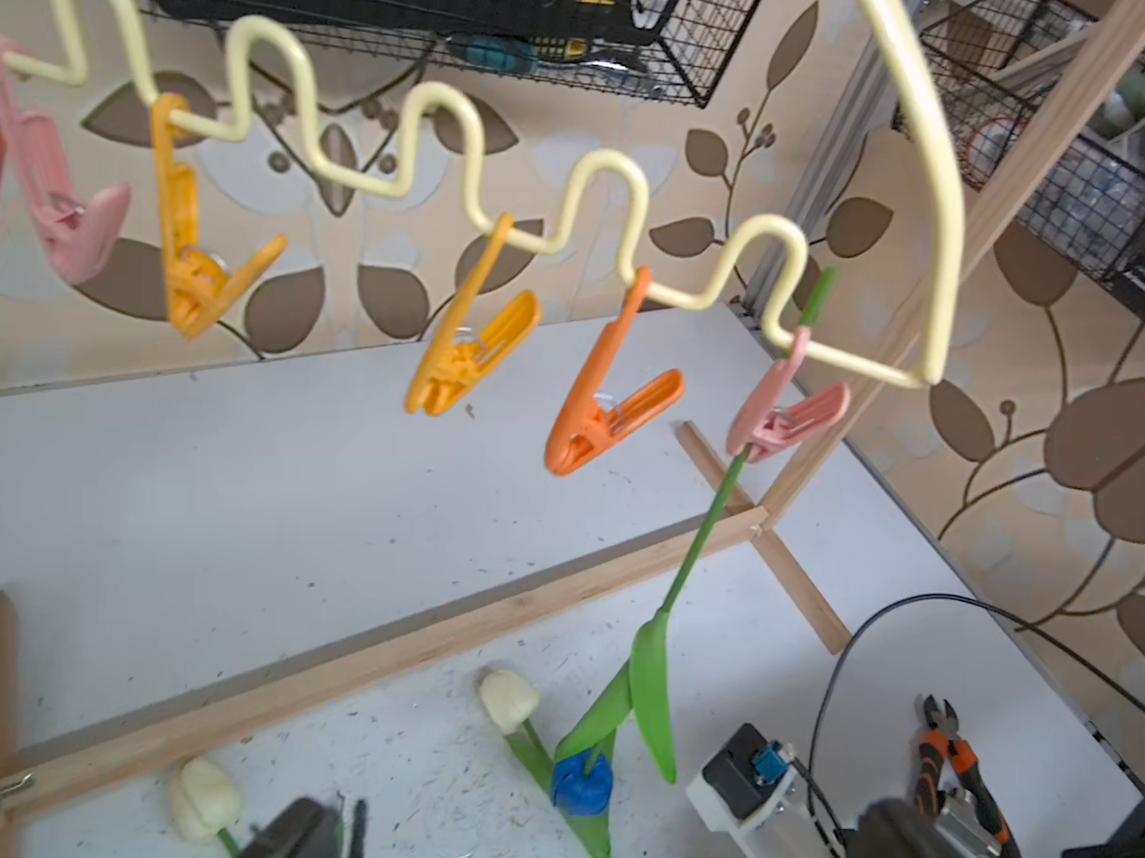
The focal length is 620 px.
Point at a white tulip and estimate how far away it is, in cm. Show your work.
Location: (204, 798)
Edges: (173, 776), (229, 828)
Size in the image = √((229 − 173)² + (828 − 776)²) = 76 px
True size ≈ 4.6 cm
Depth = focal length × true size / size in the image = 620 × 4.6 / 76 = 37.5 cm
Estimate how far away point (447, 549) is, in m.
0.543
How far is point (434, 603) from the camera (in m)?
0.510
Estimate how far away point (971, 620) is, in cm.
66.2
